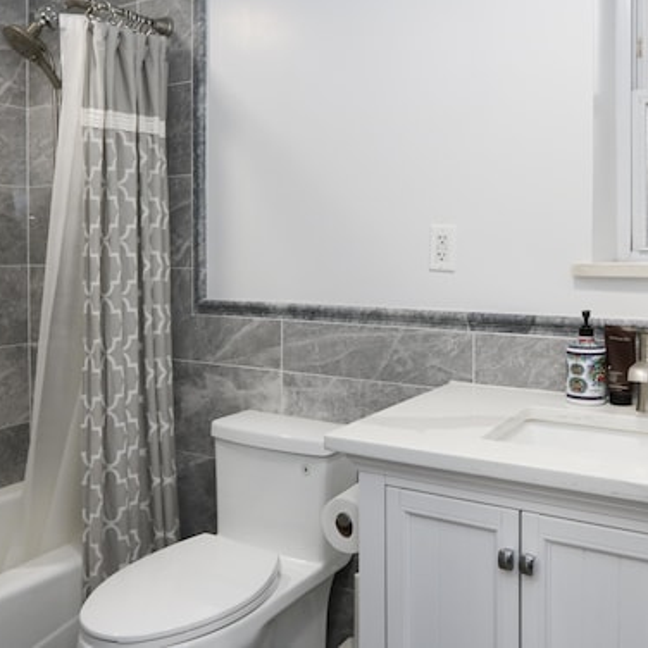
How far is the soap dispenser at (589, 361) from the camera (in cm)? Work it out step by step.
Opposite edges: (586, 310), (586, 401)
Real span ≈ 20.2 cm
Span in pixels = 401 − 310 = 91 px
Focal length ≈ 700 px
Depth = focal length × real span / span in pixels = 700 × 20.2 / 91 = 155.4 cm
